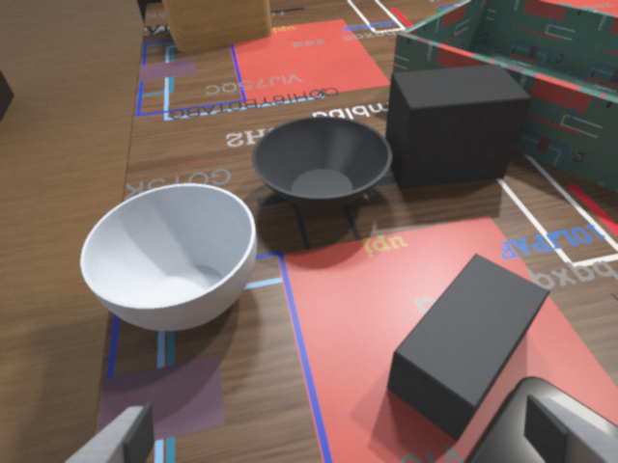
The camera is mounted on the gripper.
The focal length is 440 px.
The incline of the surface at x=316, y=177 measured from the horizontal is 0°.
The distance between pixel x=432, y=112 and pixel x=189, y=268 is 0.17 m.
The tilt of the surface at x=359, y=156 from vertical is 39°.
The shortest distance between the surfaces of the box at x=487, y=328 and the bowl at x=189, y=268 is 0.08 m.
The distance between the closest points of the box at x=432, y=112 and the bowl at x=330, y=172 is 0.01 m.
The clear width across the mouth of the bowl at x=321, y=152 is 0.08 m.
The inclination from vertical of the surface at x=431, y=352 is 90°.
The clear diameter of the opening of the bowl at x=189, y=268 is 0.08 m.
